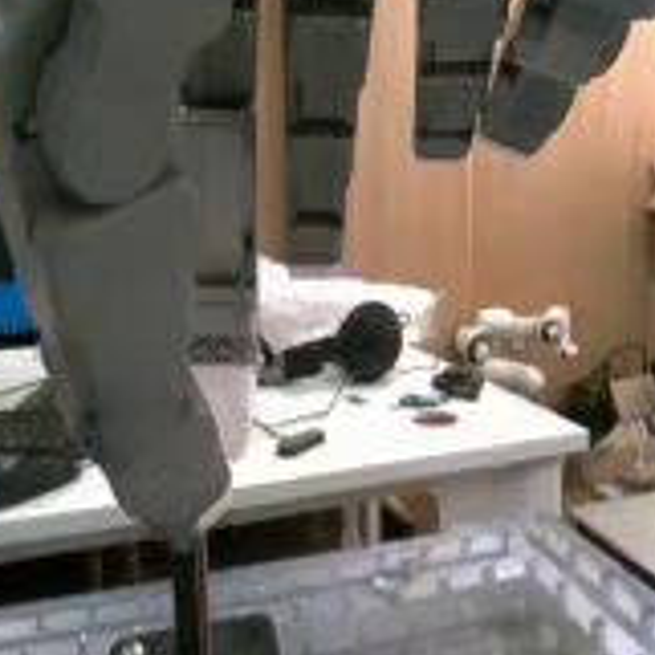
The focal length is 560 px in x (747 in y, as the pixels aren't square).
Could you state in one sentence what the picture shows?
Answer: The picture shows a grey robotic hand above a translucent plastic container, with a cluttered white table behind it.
What's the 3D distance the surface at 392,258 to the surface at 266,205? Tell me briefly.
Answer: approx 0.61 metres
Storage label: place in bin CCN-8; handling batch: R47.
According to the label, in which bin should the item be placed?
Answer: The item should be placed in bin CCN-8.
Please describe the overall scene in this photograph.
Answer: Grey mechanical fingers occupy the left side and top of the view, above a translucent plastic container. Behind them is a white table holding several dark objects and cables. A white robotic arm and a wood-toned wall are visible in the background.
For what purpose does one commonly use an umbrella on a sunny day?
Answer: One commonly uses it to provide shade from the sun.
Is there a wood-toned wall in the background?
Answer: Yes, a wood-toned wall is visible in the background.
